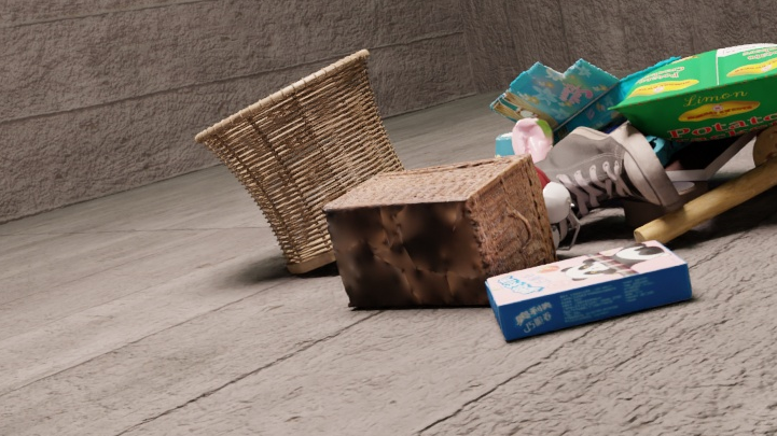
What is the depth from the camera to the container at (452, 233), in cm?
94.3
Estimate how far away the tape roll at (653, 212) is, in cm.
107.5
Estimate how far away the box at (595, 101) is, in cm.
121.7
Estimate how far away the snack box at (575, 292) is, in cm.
80.3
